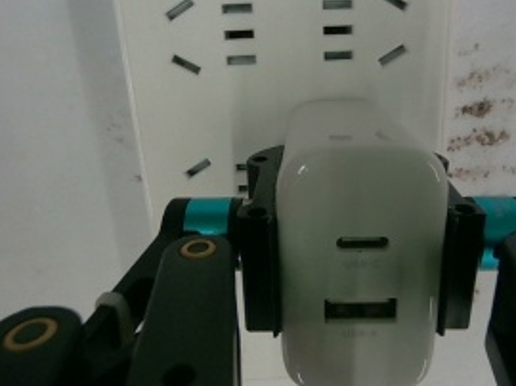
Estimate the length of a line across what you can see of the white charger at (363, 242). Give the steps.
Actual size ≈ 3.0 cm
Edge pixels: (279, 242), (442, 242)
Apparent size = 442 - 279 = 163 px
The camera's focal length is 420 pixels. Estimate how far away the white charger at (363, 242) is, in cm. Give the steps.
Depth = focal length * actual size / apparent size = 420 * 3.0 / 163 = 7.7 cm
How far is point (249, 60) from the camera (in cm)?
10.8
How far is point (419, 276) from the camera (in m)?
0.078
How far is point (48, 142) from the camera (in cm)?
14.1
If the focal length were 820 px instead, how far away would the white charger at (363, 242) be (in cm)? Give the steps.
Depth = focal length * actual size / apparent size = 820 * 3.0 / 163 = 15.1 cm
